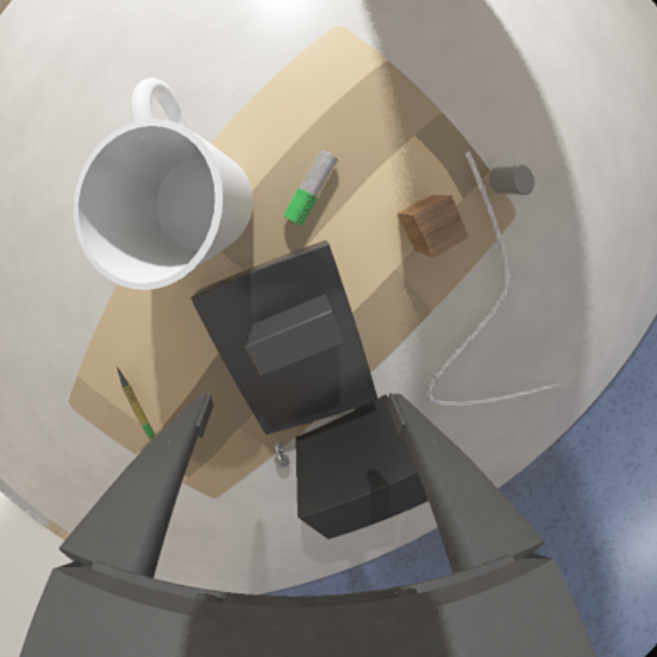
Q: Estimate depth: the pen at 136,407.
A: From the viewpoint of this photo, the pen at 136,407 is 0.238 m away.
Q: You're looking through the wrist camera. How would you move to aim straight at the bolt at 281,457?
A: Depth aside, aligning with the bolt at 281,457 needs a move of 0.017 m left and 0.140 m down.
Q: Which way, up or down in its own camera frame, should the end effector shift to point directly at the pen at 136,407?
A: To aim directly at the pen at 136,407, the end effector must shift, in its own camera frame, down.
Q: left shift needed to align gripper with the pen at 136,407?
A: Yes
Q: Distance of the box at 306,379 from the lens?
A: In this image, the depth of the box at 306,379 is roughly 0.215 m.
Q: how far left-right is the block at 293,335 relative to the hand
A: Lining my fingers up with the block at 293,335 takes a sideways move of 0.003 m left.
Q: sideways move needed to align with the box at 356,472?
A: The side offset from the fingertips to the box at 356,472 works out to 0.041 m right.
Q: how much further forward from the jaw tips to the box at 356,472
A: The approach depth from the fingertips to the box at 356,472 is about 0.036 m.
